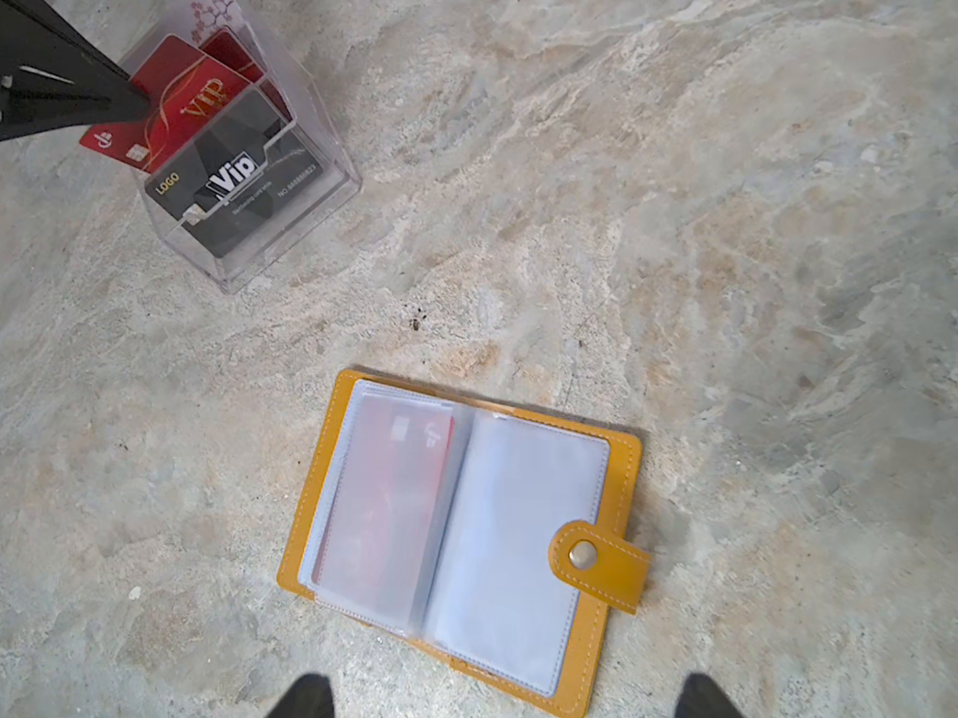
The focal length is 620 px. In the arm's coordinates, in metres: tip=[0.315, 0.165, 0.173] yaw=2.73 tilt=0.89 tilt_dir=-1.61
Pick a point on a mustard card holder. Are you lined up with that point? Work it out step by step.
Mustard card holder: pixel (603, 566)
Spot straight below the gripper: (658, 642)
Error right in the picture ≈ -0.013 m
Error up in the picture ≈ 0.024 m
Picture right, in the arm's axes = (cos(yaw), sin(yaw)) = (cos(2.73), sin(2.73)) = (-0.916, 0.400)
Picture up, in the arm's axes = (-sin(yaw), cos(yaw)) = (-0.400, -0.916)
Move = error right * picture right + error up * picture up = -0.013 * (-0.916, 0.400) + 0.024 * (-0.400, -0.916) = (0.002, -0.027) m
Goal = tip + move = (0.315, 0.165) + (0.002, -0.027) = (0.317, 0.138) m
Length of the move = sqrt(0.002^2 + (-0.027)^2) = 0.027 m
Lined up (within 0.02 m)? 0.027 >= 0.02, so no
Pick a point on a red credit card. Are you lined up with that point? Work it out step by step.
Red credit card: pixel (381, 509)
Spot straight below the gripper: (658, 642)
Error right in the picture ≈ -0.117 m
Error up in the picture ≈ 0.050 m
Picture right, in the arm's axes = (cos(yaw), sin(yaw)) = (cos(2.73), sin(2.73)) = (-0.916, 0.400)
Picture up, in the arm's axes = (-sin(yaw), cos(yaw)) = (-0.400, -0.916)
Move = error right * picture right + error up * picture up = -0.117 * (-0.916, 0.400) + 0.050 * (-0.400, -0.916) = (0.087, -0.093) m
Goal = tip + move = (0.315, 0.165) + (0.087, -0.093) = (0.402, 0.072) m
Length of the move = sqrt(0.087^2 + (-0.093)^2) = 0.127 m
Lined up (within 0.02 m)? 0.127 >= 0.02, so no
